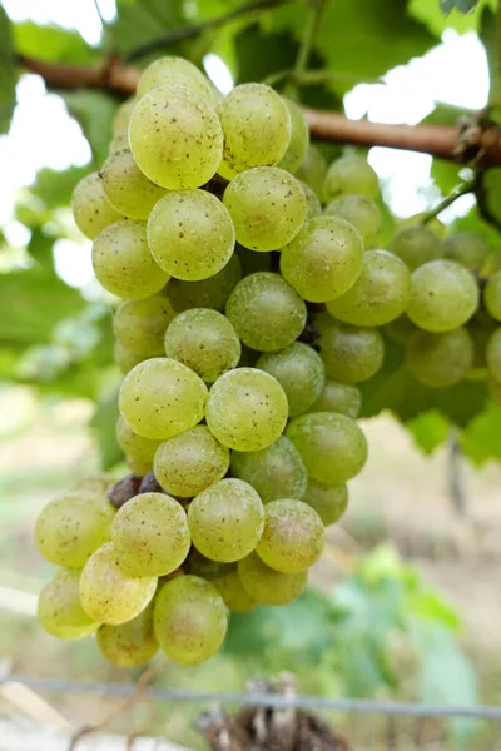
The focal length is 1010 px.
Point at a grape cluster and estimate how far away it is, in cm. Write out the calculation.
Pixel: (236, 363)
Endpoints: (165, 648), (296, 108)
Apparent size = √((296 − 165)² + (648 − 108)²) = 556 px
Real size ≈ 9.4 cm
Depth = focal length × real size ÷ apparent size = 1010 × 9.4 ÷ 556 = 17.1 cm
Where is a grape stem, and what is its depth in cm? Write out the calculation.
Pixel: (449, 200)
Endpoints: (421, 222), (474, 180)
Apparent size = √((474 − 421)² + (222 − 180)²) = 68 px
Real size ≈ 1.4 cm
Depth = focal length × real size ÷ apparent size = 1010 × 1.4 ÷ 68 = 20.8 cm
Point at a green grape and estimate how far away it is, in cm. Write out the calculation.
Pixel: (175, 138)
Endpoints: (157, 88), (194, 187)
Apparent size = √((194 − 157)² + (187 − 88)²) = 106 px
Real size ≈ 1.7 cm
Depth = focal length × real size ÷ apparent size = 1010 × 1.7 ÷ 106 = 16.2 cm
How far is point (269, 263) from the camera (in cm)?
18.2
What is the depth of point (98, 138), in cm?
24.9
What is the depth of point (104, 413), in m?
0.300
